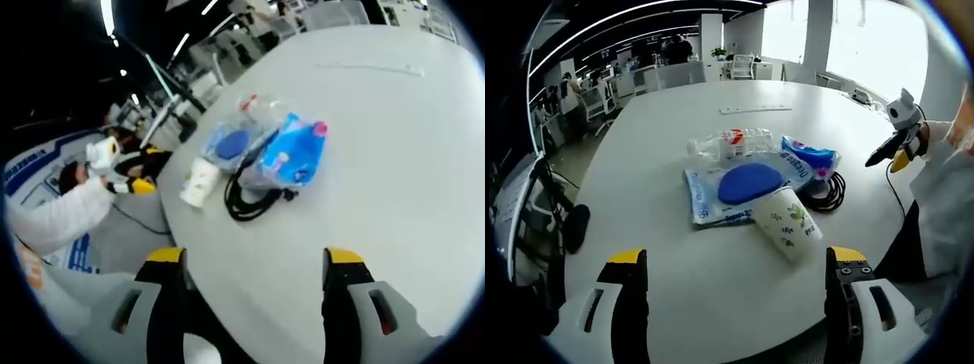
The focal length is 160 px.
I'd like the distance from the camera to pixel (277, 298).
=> 14.4 cm
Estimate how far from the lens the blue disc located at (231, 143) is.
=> 33.1 cm
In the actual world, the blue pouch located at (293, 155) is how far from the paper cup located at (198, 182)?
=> 16.9 cm
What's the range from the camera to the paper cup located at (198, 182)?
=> 27.8 cm
